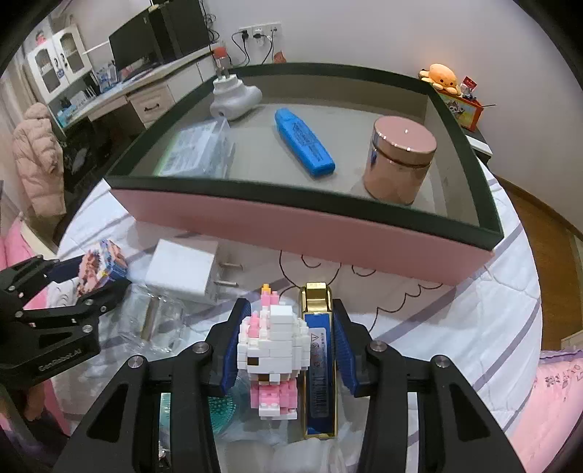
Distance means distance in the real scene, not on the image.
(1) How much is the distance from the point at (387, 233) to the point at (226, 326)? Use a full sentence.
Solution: The point at (226, 326) lies at a distance from the point at (387, 233) of about 8.5 cm.
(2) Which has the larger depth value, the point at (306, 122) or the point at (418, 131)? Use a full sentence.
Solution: Of the point at (306, 122) and the point at (418, 131), the one farther from the camera is the point at (306, 122).
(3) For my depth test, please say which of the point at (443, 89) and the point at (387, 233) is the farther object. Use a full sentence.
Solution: For the point at (443, 89) versus the point at (387, 233), the deeper object is the point at (443, 89).
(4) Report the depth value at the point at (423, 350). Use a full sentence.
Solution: The distance between the camera and the point at (423, 350) comes out to 10.4 cm.
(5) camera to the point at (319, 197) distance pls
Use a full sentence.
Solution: From where the picture was taken, the point at (319, 197) is about 9.7 cm away.
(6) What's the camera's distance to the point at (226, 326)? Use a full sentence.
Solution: The point at (226, 326) sits 8.9 cm from the camera.
